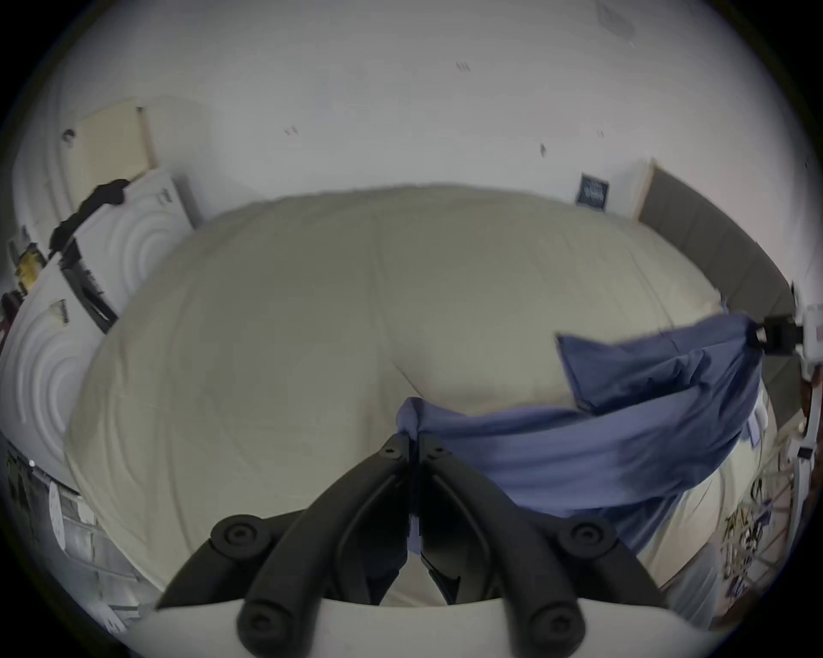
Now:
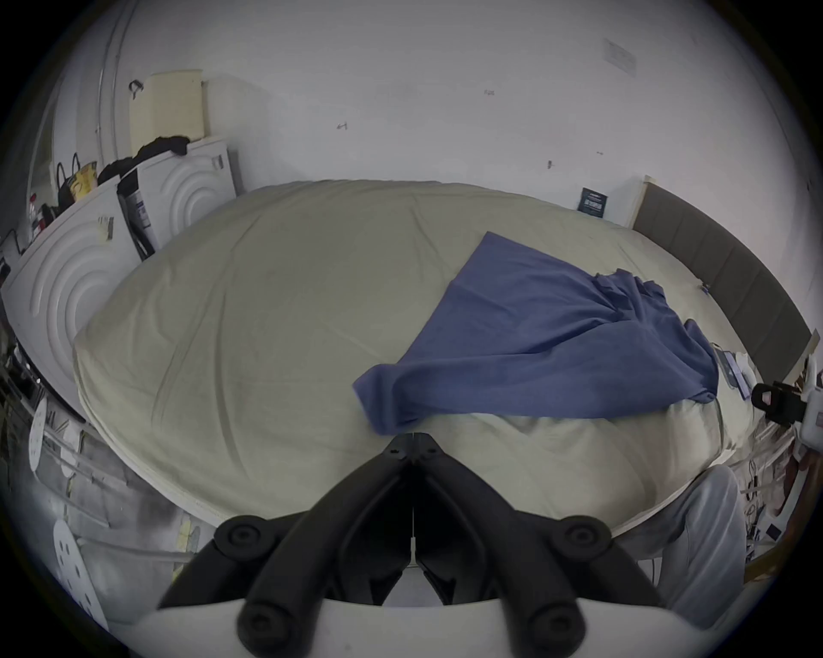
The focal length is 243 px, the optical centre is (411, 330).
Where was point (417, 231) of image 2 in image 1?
[373, 298]
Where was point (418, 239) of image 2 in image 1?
[373, 316]
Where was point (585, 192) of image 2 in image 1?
[585, 179]
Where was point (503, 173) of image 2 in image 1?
[488, 165]
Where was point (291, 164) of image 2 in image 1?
[244, 183]
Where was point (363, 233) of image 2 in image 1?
[303, 310]
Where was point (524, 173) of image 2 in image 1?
[513, 163]
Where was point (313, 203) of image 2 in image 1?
[256, 245]
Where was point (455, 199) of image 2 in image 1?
[430, 216]
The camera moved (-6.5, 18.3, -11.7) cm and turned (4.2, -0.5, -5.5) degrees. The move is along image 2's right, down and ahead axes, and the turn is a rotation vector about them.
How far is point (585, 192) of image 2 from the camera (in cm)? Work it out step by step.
Same point in image 1: (585, 179)
Lens distortion: too large to triangulate
Depth by eye ≈ 92.9 cm
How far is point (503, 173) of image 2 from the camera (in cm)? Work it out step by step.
Same point in image 1: (488, 165)
Lens distortion: too large to triangulate
Depth by eye ≈ 95.1 cm
